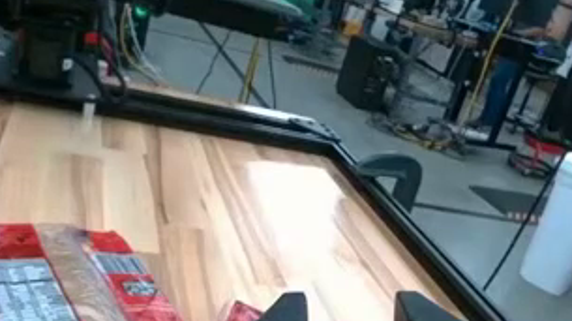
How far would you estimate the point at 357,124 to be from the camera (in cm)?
445.5

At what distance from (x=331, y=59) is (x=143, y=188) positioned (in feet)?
16.73

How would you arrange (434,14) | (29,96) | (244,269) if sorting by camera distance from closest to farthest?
(244,269) → (29,96) → (434,14)

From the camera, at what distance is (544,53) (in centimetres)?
438.9

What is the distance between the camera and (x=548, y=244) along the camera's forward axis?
275.4cm

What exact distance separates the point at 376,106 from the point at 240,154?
14.084 feet

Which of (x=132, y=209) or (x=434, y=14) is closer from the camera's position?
(x=132, y=209)

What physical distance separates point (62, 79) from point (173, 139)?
143mm

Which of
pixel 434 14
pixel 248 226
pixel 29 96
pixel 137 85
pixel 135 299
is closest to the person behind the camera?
pixel 135 299

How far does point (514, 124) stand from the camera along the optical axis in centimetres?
481.6

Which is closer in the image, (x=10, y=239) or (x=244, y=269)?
(x=10, y=239)

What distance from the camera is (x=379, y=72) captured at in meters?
4.90

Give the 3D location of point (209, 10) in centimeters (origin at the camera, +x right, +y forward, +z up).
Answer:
(-12.9, 105.4, 25.2)

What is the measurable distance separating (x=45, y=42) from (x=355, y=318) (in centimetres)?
46.9

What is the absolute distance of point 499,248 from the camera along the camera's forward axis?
311.4cm

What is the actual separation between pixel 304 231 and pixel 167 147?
0.21m

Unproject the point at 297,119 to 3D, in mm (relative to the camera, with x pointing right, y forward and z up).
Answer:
(17, 904, 59)

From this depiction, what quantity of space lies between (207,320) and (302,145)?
1.465 feet

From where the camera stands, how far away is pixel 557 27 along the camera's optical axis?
438.0cm

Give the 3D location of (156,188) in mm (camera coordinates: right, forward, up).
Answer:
(-122, 579, -27)

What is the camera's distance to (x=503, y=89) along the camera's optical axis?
4648mm

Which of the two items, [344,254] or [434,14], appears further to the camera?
[434,14]

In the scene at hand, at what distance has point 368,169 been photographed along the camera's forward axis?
74.1 centimetres
